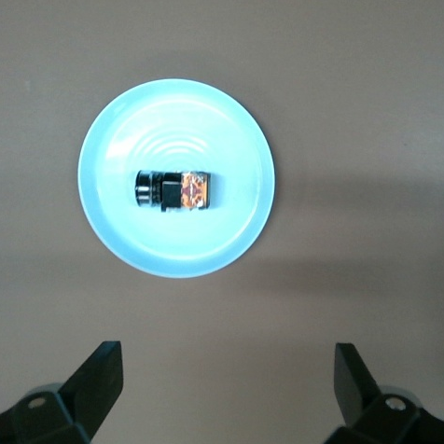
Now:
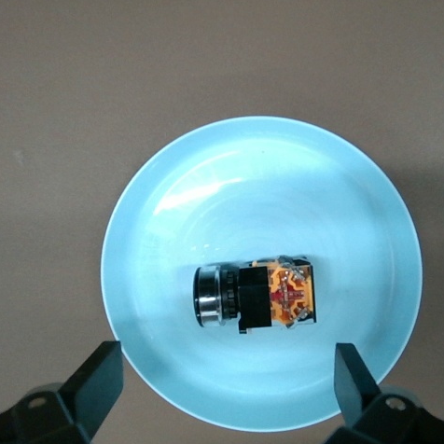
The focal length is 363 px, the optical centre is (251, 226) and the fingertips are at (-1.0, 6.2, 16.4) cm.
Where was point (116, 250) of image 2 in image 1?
[89, 155]
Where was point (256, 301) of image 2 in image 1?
[172, 192]
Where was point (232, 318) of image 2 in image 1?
[158, 202]
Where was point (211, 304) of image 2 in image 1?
[145, 192]
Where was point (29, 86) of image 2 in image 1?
[38, 37]
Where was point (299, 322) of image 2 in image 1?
[198, 208]
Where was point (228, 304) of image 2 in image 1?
[156, 192]
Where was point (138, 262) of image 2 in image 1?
[103, 165]
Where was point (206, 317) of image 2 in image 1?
[142, 200]
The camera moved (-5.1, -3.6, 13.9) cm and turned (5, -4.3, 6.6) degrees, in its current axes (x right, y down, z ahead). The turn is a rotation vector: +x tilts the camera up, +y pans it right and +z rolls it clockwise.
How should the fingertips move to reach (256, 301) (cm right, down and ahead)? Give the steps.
In image 1: (172, 192)
Lens distortion: small
Corrected for the turn = (172, 192) rotated by (-5, 4.3, -6.6) degrees = (199, 232)
Parallax in y = 232 - 301 = -69 px
Pixels from centre = 232 - 226 = 6 px
Depth = (focal length · move down - pixels from centre · move ahead) / parallax = (363 · (-3.6) - 6 · 13.9) / (-69) = (-1306.8 - 83.4) / (-69) = -1390.2 / (-69) = 20.1 cm
Right of the camera = (x - centre x) · depth / focal length = (256 - 251) · 20.1 / 363 = 0.3 cm
Down from the camera = (y - centre y) · depth / focal length = (301 - 226) · 20.1 / 363 = 4.2 cm
From the fingertips = (right, down, depth) - fingertips = (0.3, 4.2, 20.1) - (-1.0, 6.2, 16.4) = (1.3, -2.0, 3.7) cm
Between the fingers? no
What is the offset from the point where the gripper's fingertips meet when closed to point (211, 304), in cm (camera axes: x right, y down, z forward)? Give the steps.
In image 1: (145, 192)
Lens distortion: small
Corrected for the turn = (145, 192) rotated by (-5, 4.3, -6.6) degrees = (173, 235)
Parallax in y = 235 - 304 = -69 px
Pixels from centre = 235 - 226 = 9 px
Depth = (focal length · move down - pixels from centre · move ahead) / parallax = (363 · (-3.6) - 9 · 13.9) / (-69) = (-1306.8 - 125.1) / (-69) = -1431.9 / (-69) = 20.8 cm
Right of the camera = (x - centre x) · depth / focal length = (211 - 251) · 20.8 / 363 = -2.3 cm
Down from the camera = (y - centre y) · depth / focal length = (304 - 226) · 20.8 / 363 = 4.5 cm
From the fingertips = (right, down, depth) - fingertips = (-2.3, 4.5, 20.8) - (-1.0, 6.2, 16.4) = (-1.3, -1.7, 4.4) cm
Between the fingers? no
